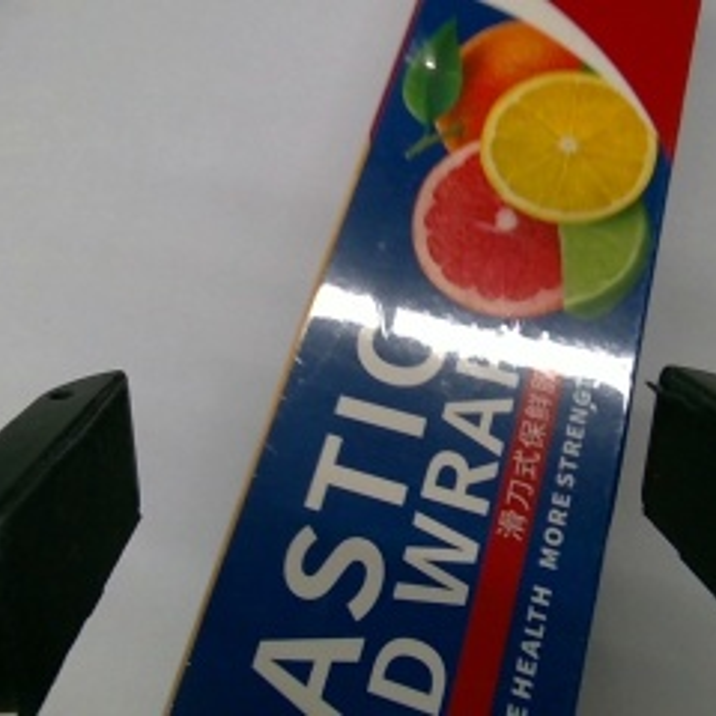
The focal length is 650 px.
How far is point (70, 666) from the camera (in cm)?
14.4
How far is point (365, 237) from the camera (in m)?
0.109
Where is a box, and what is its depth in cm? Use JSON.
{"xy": [401, 604], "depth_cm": 8.9}
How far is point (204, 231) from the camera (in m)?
0.179
